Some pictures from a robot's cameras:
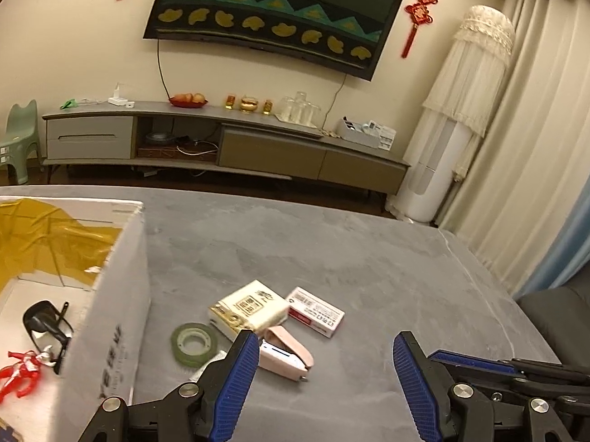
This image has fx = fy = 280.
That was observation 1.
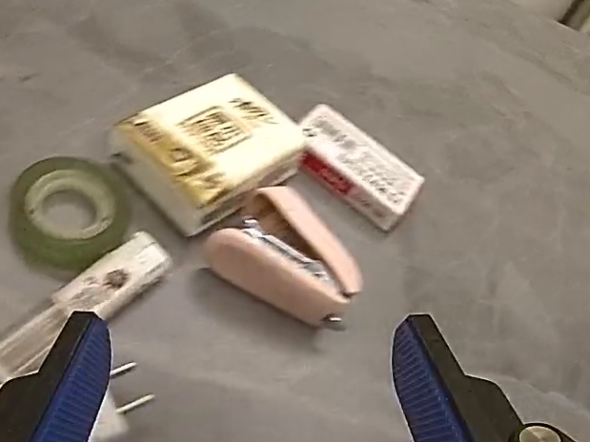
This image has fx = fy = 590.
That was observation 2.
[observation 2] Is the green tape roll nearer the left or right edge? Left
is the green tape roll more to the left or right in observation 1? Left
